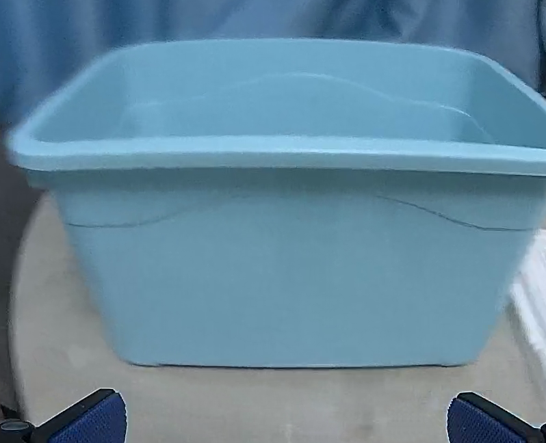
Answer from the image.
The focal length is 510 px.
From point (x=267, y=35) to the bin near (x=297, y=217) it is 55.0 cm.
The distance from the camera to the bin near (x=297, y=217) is 25.8 cm.
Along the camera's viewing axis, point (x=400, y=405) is 31.1 cm out.
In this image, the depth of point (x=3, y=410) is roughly 82.2 cm.
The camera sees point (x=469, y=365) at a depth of 33.7 cm.
